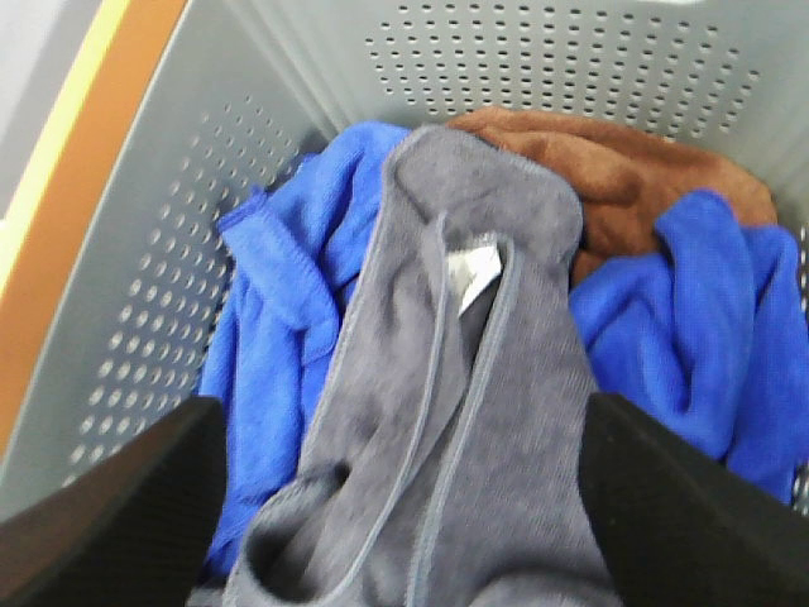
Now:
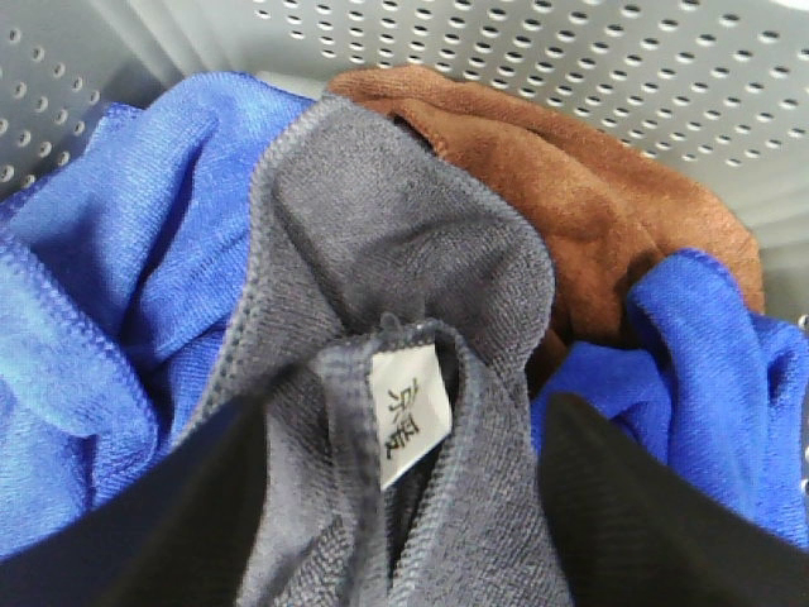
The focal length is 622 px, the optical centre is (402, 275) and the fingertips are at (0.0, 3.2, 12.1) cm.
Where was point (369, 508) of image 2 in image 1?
[452, 317]
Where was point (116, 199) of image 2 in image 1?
[311, 193]
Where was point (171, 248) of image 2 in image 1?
[342, 222]
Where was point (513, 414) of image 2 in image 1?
[549, 281]
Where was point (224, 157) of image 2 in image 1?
[369, 168]
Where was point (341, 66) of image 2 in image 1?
[443, 118]
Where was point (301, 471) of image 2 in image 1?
[417, 317]
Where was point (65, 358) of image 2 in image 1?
[288, 271]
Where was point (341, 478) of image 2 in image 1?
[437, 313]
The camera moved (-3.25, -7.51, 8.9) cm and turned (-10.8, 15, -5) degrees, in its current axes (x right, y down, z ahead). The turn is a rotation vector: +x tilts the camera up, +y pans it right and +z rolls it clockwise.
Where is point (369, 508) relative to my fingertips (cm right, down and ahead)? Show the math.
In image 1: (452, 317)
Lens distortion: small
Without the rotation = (452, 317) rotated by (10.8, -15, 5) degrees = (289, 196)
Parallax in y = 196 - 508 = -312 px
Pixels from centre = 196 - 275 = -79 px
Depth = (focal length * move down - pixels from centre * move ahead) / parallax = (622 * (-7.51) - (-79) * 8.9) / (-312) = (-4671.22 - (-703.1)) / (-312) = -3968.12 / (-312) = 12.7 cm
Right of the camera = (x - centre x) * depth / focal length = (369 - 402) * 12.7 / 622 = -0.7 cm
Down from the camera = (y - centre y) * depth / focal length = (508 - 275) * 12.7 / 622 = 4.8 cm
From the fingertips = (right, down, depth) - fingertips = (-0.7, 4.8, 12.7) - (0.0, 3.2, 12.1) = (-0.7, 1.6, 0.6) cm
Would the fingertips close on that exact spot? maybe
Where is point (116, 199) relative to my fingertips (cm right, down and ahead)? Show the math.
In image 1: (311, 193)
Lens distortion: small
Without the rotation = (311, 193) rotated by (10.8, -15, 5) degrees = (139, 41)
Parallax in y = 41 - 199 = -158 px
Pixels from centre = 41 - 275 = -234 px
Depth = (focal length * move down - pixels from centre * move ahead) / parallax = (622 * (-7.51) - (-234) * 8.9) / (-158) = (-4671.22 - (-2082.6)) / (-158) = -2588.62 / (-158) = 16.4 cm
Right of the camera = (x - centre x) * depth / focal length = (116 - 402) * 16.4 / 622 = -7.5 cm
Down from the camera = (y - centre y) * depth / focal length = (199 - 275) * 16.4 / 622 = -2.0 cm
From the fingertips = (right, down, depth) - fingertips = (-7.5, -2.0, 16.4) - (0.0, 3.2, 12.1) = (-7.5, -5.2, 4.3) cm
Would the fingertips close on that exact spot? no
